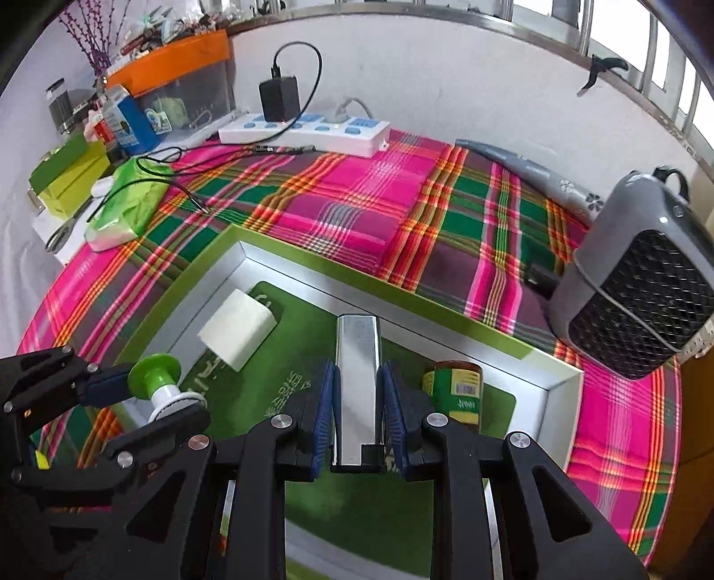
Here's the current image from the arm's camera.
> Out of the point at column 193, row 446 and the point at column 151, row 148, which one is the farther away? Use a full sentence.
Ranking the point at column 193, row 446 and the point at column 151, row 148 by depth, the farther comes out as the point at column 151, row 148.
> Quick one: the point at column 281, row 368 nearer the lens than the point at column 514, row 141?
yes
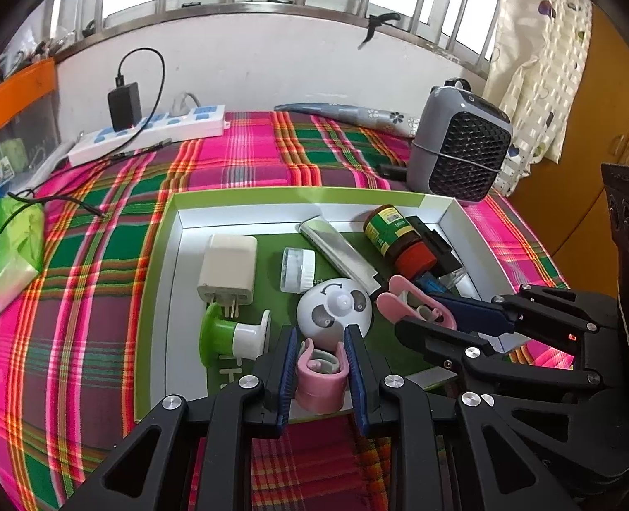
> Out of the point at column 400, row 100 and the point at column 408, row 127, which one is the farther away? Use a full sentence.
Ranking the point at column 400, row 100 and the point at column 408, row 127 by depth, the farther comes out as the point at column 400, row 100.
> Quick one: the point at column 339, row 309 nearer the lens than the point at column 410, row 382?
no
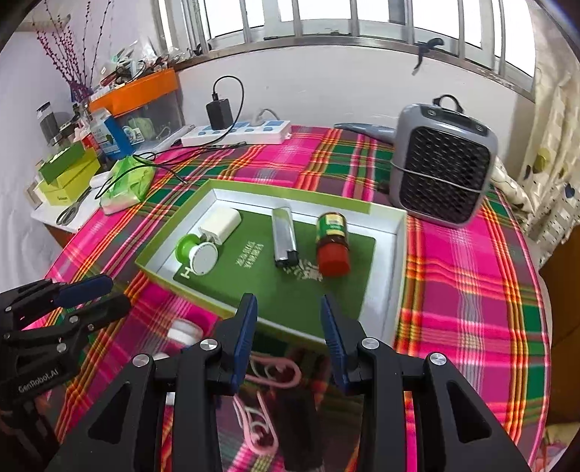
> Out of the point at column 108, row 372 and the point at column 215, row 147, which one is the farther away? Use a full sentence.
Ranking the point at column 108, row 372 and the point at column 215, row 147 by depth, the farther comes out as the point at column 215, row 147.
> Quick one: the point at column 411, row 224 nearer the lens than the point at column 116, row 102?
yes
